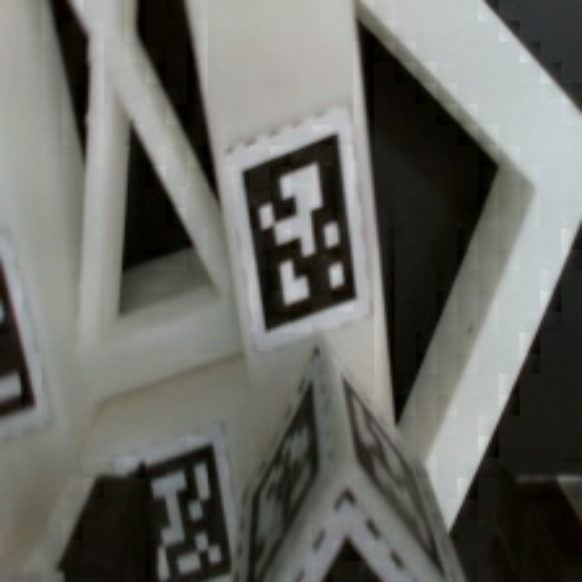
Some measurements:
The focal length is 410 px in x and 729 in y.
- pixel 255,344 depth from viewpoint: 9.1 cm
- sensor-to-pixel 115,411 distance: 10.0 cm
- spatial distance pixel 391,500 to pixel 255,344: 3.6 cm
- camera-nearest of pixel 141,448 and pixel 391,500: pixel 391,500
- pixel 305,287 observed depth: 8.9 cm
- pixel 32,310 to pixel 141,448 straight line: 2.9 cm
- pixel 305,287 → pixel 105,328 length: 5.1 cm
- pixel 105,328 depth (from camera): 10.2 cm
